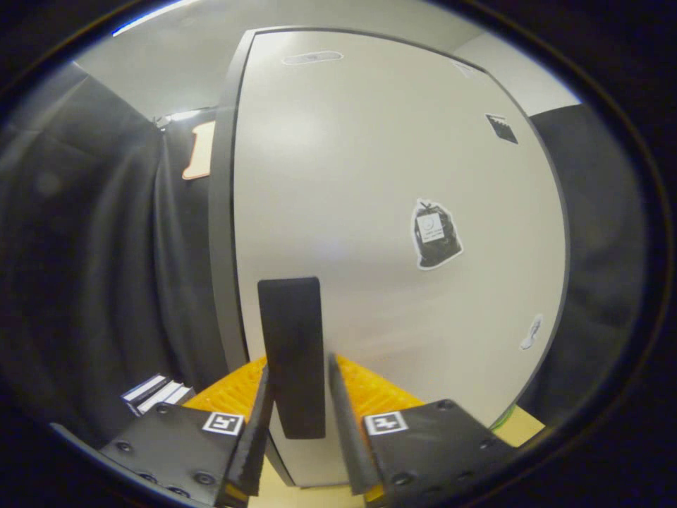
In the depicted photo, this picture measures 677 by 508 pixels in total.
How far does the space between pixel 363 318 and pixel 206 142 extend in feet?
2.859

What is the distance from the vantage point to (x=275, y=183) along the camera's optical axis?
13.5 centimetres

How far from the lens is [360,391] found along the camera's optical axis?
0.087 m

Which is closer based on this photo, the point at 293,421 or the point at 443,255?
the point at 293,421

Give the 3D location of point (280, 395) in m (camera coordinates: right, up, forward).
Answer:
(-0.029, -0.088, 0.100)

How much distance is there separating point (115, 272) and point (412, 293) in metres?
0.766

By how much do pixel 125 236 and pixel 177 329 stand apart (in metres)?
0.391

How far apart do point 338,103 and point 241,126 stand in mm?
73

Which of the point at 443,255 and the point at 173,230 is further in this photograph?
the point at 173,230

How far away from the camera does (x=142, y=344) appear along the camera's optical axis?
485 mm

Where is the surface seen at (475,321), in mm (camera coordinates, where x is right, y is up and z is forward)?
(114, -60, 158)

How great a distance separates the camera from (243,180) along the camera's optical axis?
0.432 feet

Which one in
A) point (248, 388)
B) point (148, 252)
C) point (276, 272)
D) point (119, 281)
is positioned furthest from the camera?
point (148, 252)

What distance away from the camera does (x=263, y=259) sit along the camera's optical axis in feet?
0.438

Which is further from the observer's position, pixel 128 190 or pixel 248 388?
pixel 128 190

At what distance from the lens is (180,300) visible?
606 mm

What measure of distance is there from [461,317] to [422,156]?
13.8 cm

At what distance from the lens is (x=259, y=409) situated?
6.6 centimetres

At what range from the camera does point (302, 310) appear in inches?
4.10

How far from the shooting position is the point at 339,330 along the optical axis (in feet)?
0.462

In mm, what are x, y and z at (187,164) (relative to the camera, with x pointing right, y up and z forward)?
(-526, 384, 644)

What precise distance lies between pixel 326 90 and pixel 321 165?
3.24 inches

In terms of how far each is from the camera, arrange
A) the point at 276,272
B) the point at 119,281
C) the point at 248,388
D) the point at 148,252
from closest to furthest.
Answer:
the point at 248,388 → the point at 276,272 → the point at 119,281 → the point at 148,252
